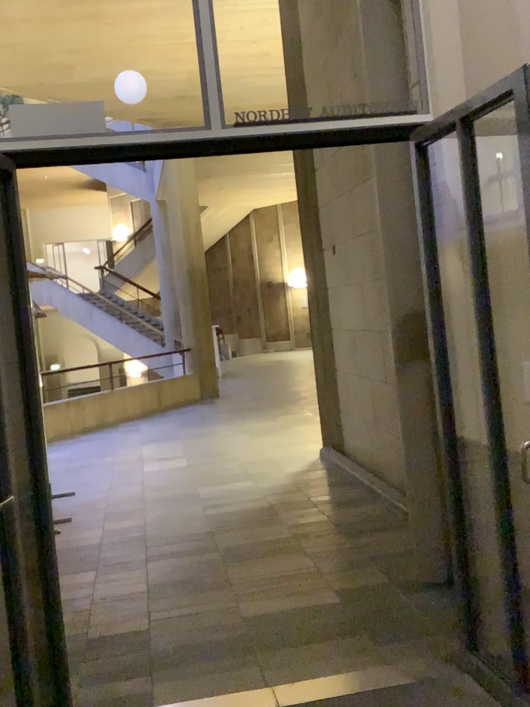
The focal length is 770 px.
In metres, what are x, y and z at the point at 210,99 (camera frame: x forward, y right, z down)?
(2.99, -0.22, -1.00)

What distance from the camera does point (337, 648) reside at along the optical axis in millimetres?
3409

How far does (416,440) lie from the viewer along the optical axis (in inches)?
162

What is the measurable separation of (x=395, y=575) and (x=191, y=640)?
119 centimetres

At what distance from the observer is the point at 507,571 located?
3.07 metres

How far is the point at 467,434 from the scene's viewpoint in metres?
2.93

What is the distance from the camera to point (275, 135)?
3.03 metres

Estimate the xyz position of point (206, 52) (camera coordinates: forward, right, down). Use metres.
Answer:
(2.97, -0.23, -1.18)

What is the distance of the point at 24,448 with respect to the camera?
2764 millimetres

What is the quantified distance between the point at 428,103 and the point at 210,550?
2975 millimetres

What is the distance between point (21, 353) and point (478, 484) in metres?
1.83

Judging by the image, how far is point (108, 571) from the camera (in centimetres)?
458

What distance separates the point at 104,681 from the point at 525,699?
166cm

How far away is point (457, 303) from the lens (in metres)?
2.89

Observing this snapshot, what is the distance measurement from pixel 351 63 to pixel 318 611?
9.58ft

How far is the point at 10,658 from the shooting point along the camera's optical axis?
96.7 inches

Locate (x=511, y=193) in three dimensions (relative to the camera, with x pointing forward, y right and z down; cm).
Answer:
(286, 91, -59)

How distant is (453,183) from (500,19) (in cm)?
59
